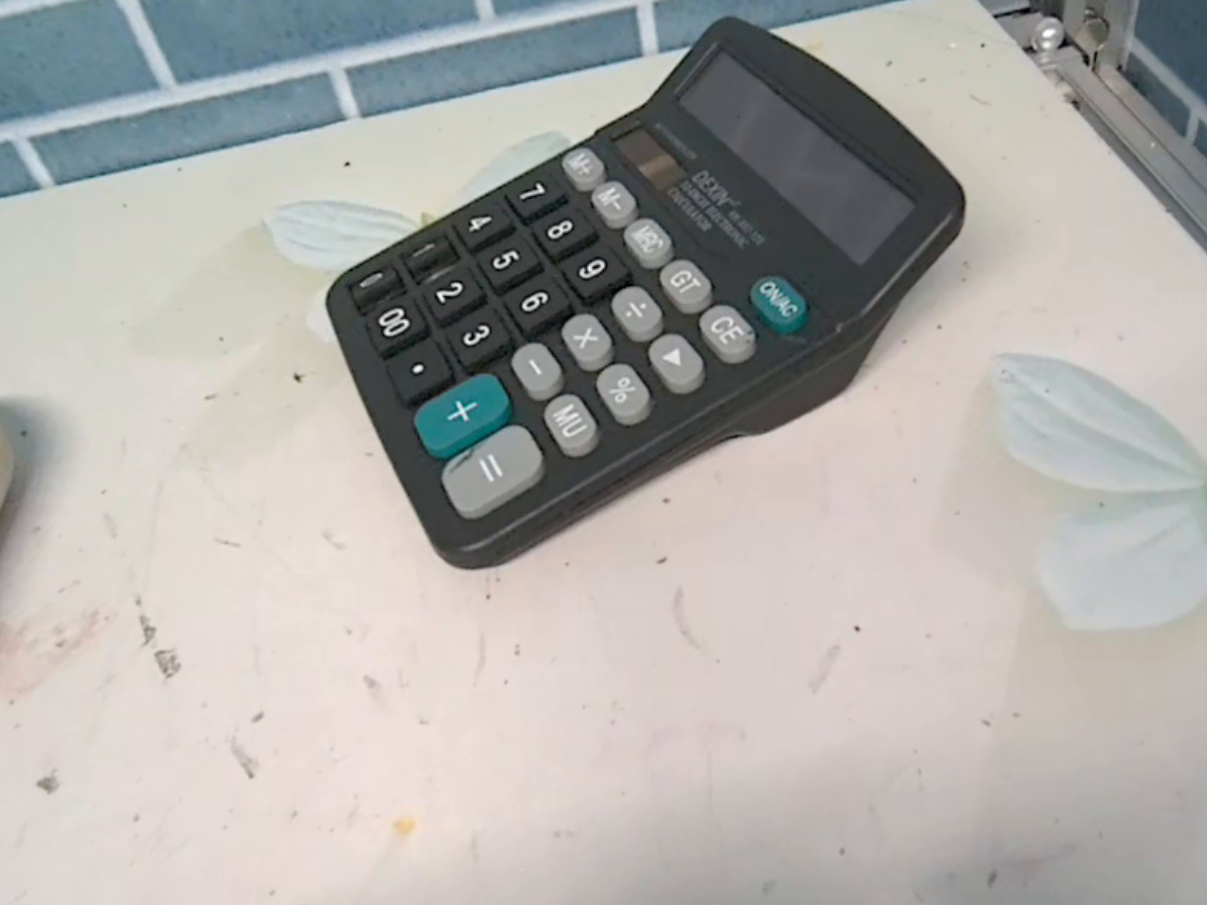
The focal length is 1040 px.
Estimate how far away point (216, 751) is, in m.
0.220
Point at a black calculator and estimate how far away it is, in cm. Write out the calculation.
Pixel: (658, 293)
Opposite edges: (393, 466), (900, 124)
Size in pixels = √((900 - 393)² + (466 - 124)²) = 612 px
Physical size ≈ 14.8 cm
Distance = focal length × physical size / size in pixels = 1040 × 14.8 / 612 = 25.2 cm
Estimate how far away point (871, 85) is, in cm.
36.5
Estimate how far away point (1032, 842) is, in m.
0.189
